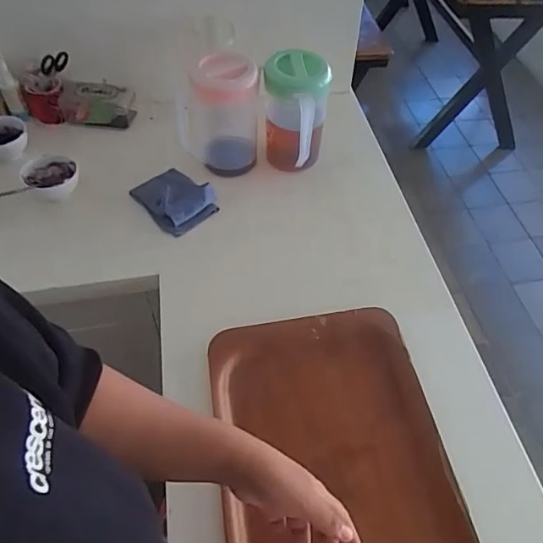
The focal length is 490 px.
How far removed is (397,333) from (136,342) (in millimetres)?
490

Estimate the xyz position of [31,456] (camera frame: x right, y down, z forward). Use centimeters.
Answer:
(-11.7, 9.0, 26.5)

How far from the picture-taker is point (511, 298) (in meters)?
1.876

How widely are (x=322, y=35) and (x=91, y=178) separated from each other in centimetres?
61.0

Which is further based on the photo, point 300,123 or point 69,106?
point 69,106

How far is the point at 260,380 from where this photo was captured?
2.479 ft

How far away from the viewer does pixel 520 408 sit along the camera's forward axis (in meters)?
1.634

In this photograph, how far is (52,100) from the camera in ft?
3.562

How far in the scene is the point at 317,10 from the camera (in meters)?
1.050

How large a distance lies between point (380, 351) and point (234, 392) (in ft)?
0.748

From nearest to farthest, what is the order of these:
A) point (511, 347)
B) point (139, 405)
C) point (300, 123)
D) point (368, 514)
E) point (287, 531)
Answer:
point (139, 405) → point (287, 531) → point (368, 514) → point (300, 123) → point (511, 347)

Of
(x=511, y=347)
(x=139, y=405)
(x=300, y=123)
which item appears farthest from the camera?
(x=511, y=347)

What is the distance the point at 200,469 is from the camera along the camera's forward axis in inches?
18.97

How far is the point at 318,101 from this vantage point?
0.921m

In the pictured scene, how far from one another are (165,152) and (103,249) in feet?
0.772

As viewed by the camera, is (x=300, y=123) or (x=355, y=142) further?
(x=355, y=142)

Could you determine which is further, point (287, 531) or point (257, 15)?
point (257, 15)

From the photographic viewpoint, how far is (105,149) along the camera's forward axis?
1.083m

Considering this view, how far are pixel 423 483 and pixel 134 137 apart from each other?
2.881 feet

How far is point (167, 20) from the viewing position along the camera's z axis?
107.7 centimetres

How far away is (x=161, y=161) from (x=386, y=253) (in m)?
0.506

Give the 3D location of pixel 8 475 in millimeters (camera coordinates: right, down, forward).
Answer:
(-119, 93, 247)

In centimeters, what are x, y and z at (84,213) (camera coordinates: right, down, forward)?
(-37.4, -12.1, 102.9)
